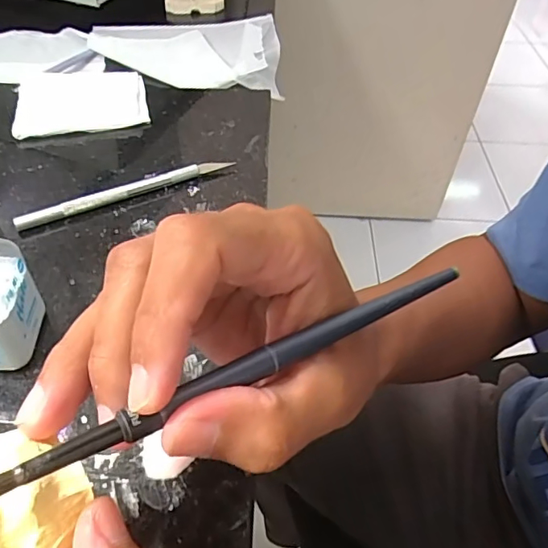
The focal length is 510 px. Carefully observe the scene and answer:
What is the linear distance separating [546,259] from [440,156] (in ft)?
3.501

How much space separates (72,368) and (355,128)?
3.945ft

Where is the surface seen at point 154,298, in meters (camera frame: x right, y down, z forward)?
(-0.030, 0.006, 0.124)

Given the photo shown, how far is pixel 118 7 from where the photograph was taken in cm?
54.0

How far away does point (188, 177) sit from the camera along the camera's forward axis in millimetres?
323

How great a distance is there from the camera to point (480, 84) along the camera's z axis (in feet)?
3.902

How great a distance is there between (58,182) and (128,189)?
5.1 centimetres

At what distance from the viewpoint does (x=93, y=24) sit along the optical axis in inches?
20.59

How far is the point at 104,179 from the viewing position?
12.77 inches

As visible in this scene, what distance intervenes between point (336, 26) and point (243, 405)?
109.0 centimetres

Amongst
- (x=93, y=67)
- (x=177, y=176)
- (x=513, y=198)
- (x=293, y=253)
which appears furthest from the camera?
(x=513, y=198)

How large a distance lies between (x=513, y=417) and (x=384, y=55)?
0.911m

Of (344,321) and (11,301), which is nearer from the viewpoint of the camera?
(344,321)

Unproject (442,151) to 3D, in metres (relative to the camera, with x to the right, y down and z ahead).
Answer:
(0.415, -0.305, 1.321)

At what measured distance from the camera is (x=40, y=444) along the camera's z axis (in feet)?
0.431

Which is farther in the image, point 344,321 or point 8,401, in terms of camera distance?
point 8,401

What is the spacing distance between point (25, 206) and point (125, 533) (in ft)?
0.782

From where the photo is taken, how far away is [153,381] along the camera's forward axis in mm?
121

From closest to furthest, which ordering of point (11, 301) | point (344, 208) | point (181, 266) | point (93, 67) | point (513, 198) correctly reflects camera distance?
point (181, 266), point (11, 301), point (93, 67), point (344, 208), point (513, 198)

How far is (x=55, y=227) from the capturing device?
294 millimetres

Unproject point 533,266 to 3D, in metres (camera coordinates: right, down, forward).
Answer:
(0.163, -0.005, 0.339)

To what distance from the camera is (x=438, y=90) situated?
1210 mm
